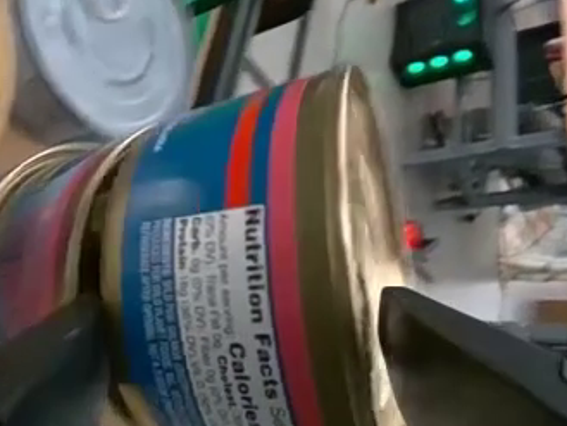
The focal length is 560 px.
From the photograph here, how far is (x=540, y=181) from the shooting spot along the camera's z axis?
10.271ft

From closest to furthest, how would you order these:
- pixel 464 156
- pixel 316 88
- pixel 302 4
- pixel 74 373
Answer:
pixel 74 373, pixel 316 88, pixel 302 4, pixel 464 156

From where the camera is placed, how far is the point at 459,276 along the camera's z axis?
3.307 meters

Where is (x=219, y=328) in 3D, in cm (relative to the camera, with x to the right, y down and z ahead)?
(-1.1, 1.9, 9.2)

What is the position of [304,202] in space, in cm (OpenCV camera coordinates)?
(0.3, -0.2, 9.1)

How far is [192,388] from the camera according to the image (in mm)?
95

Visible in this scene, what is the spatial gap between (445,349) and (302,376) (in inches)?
0.85

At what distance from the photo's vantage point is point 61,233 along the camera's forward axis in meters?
0.115

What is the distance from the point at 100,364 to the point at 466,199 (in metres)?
3.249

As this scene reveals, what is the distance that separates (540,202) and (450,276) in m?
0.590

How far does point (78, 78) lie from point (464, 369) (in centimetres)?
15.5

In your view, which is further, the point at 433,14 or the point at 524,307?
the point at 524,307

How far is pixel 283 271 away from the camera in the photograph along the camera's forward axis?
0.090m

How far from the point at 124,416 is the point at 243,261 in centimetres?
4.3

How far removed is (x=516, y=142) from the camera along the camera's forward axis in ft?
9.011

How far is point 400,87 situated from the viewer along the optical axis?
296.9 cm

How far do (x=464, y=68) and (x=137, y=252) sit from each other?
10.045ft

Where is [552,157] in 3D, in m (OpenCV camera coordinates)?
(1.241, -0.258, 2.889)

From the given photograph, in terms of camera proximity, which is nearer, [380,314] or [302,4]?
[380,314]

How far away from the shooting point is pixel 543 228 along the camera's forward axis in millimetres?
3862

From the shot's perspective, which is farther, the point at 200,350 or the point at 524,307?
the point at 524,307

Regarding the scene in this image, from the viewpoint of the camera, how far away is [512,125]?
2.797 m

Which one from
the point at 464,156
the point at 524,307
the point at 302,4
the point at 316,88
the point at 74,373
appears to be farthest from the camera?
the point at 524,307
